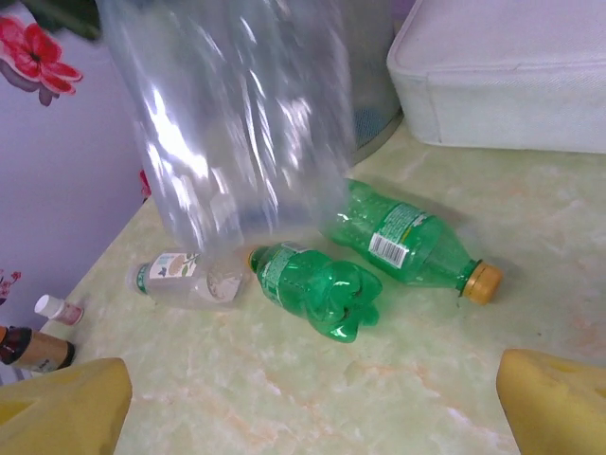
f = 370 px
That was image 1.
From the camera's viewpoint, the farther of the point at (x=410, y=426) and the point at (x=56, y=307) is the point at (x=56, y=307).
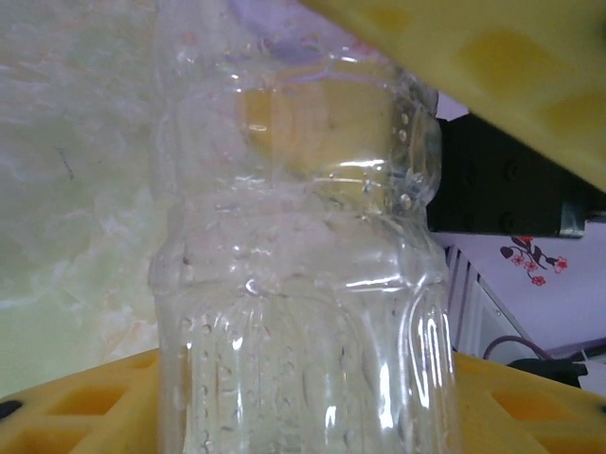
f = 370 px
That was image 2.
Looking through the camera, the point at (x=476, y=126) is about 12.1 cm away.
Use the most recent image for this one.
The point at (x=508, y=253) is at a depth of 62.1 cm.
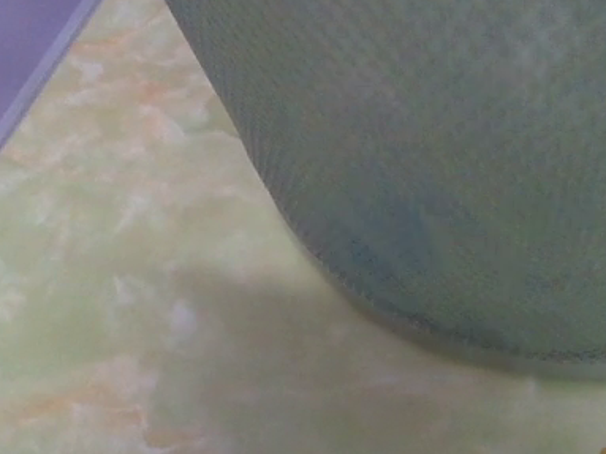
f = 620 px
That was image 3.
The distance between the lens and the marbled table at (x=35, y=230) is 25.8 cm.
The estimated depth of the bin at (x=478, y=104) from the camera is 9.6 cm.
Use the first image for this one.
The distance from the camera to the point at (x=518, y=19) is 30.2 cm.
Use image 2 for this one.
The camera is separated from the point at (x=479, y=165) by 12.0 cm.
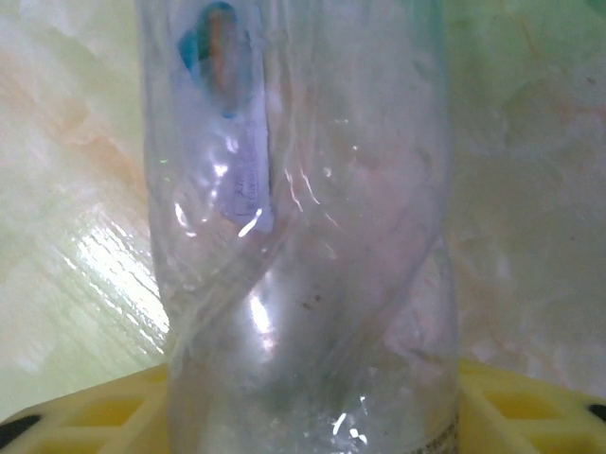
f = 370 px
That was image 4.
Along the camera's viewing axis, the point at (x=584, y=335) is 10.5 cm out.
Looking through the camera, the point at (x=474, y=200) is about 10.2 cm away.
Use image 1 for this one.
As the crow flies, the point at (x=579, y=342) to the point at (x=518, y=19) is 25.6 cm.
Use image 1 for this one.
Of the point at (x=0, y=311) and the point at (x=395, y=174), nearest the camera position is the point at (x=395, y=174).
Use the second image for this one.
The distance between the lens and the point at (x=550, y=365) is 34.0 cm.
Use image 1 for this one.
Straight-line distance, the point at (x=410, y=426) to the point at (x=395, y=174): 24.1 cm.
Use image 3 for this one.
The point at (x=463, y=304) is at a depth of 15.5 cm.
